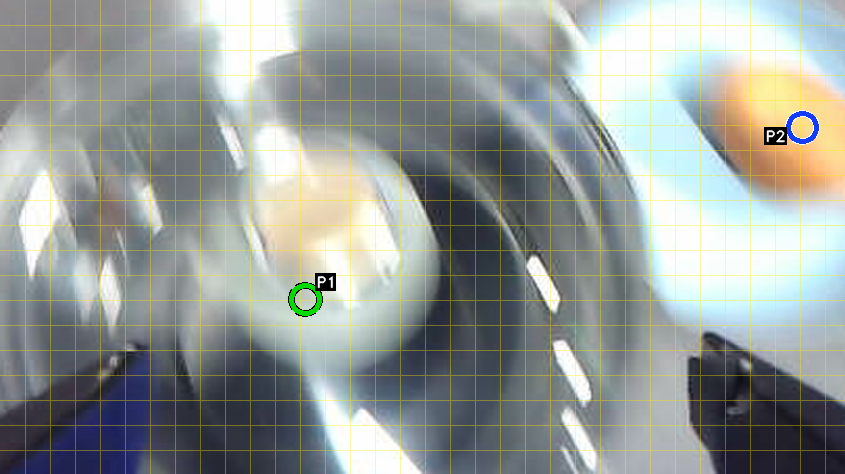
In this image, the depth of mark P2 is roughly 18.3 inches.
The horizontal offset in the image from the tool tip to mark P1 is 1.5 inches to the left.
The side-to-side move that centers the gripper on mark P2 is 7.2 inches to the right.
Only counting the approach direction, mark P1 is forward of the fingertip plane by 5.8 inches.
